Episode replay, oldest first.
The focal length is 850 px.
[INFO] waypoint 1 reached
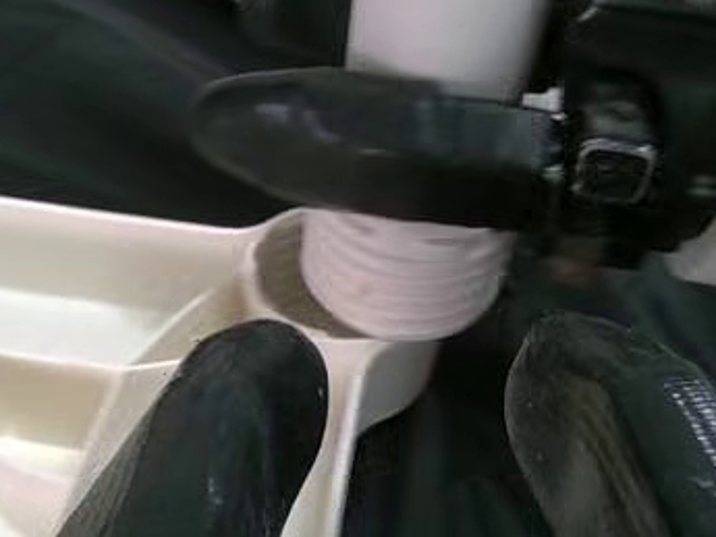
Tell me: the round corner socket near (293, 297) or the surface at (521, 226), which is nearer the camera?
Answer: The surface at (521, 226).
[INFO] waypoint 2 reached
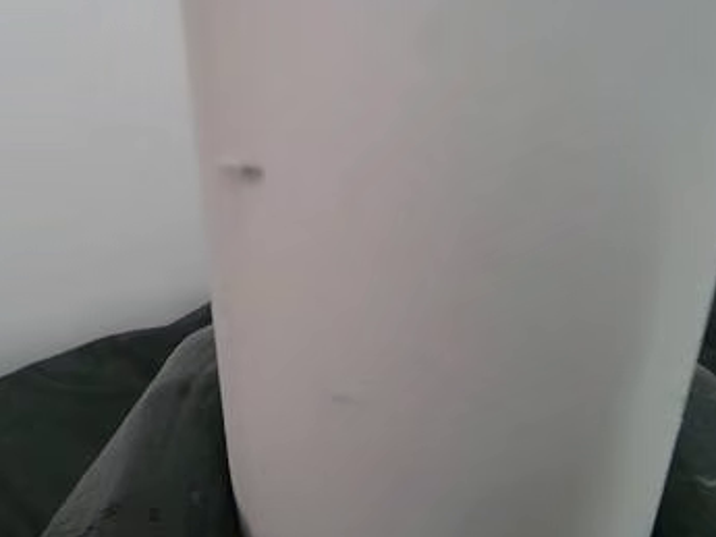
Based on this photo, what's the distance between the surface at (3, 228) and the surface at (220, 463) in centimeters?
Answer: 45.5 centimetres.
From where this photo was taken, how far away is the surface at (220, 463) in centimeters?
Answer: 6.5 centimetres.
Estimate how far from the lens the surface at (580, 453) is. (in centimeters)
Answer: 5.6 centimetres.
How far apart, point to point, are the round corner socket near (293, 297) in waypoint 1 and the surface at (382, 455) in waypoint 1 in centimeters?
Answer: 5.2 centimetres.
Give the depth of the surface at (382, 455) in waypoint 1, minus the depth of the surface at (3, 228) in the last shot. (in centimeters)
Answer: -23.8 centimetres.
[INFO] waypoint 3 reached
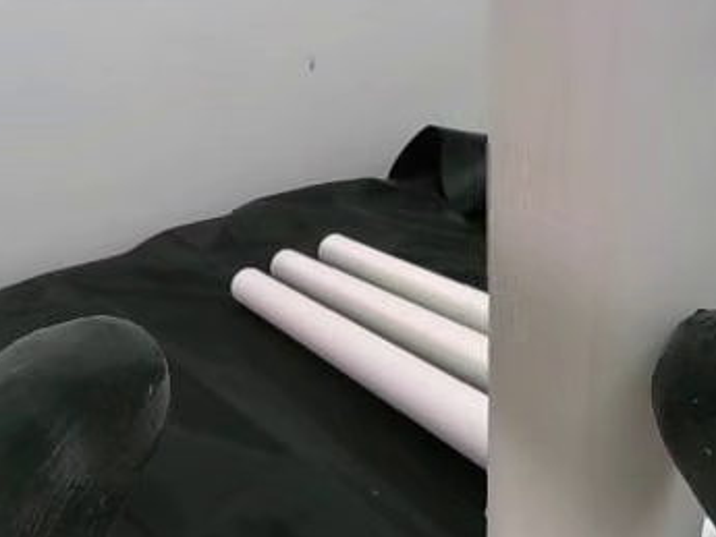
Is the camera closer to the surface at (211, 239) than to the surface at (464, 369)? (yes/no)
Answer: No.
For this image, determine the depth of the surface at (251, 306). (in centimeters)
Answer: 57.3 centimetres.
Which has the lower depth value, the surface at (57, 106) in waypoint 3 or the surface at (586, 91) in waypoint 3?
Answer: The surface at (586, 91) in waypoint 3.
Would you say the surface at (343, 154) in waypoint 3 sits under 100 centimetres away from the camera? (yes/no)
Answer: Yes.
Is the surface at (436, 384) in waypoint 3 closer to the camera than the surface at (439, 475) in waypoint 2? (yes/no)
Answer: No.
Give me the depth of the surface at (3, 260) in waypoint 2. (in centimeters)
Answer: 48.1 centimetres.
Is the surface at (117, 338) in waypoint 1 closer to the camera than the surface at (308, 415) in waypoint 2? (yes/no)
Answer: No.
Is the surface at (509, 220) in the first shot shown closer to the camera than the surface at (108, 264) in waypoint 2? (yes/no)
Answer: Yes.
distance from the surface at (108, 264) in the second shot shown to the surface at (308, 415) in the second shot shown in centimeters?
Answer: 49.4 centimetres.
